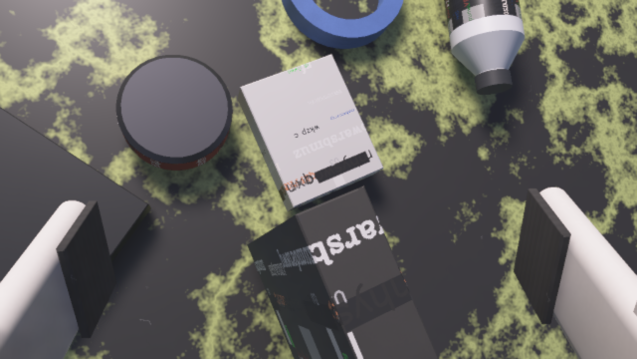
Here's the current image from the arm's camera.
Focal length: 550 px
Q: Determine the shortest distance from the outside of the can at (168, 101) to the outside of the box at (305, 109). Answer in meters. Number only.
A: 0.010
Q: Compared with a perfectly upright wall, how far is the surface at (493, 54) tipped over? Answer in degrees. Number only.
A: 49
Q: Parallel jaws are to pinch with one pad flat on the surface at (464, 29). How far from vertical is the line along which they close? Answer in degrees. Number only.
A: 65
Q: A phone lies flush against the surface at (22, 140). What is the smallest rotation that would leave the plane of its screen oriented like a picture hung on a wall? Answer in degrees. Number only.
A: 90
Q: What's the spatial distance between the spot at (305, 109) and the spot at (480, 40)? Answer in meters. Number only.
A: 0.159
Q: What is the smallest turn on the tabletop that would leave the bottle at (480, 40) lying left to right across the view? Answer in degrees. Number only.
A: 84
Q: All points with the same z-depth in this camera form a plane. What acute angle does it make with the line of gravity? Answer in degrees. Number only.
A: 74
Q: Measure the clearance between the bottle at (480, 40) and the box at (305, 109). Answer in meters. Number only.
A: 0.107
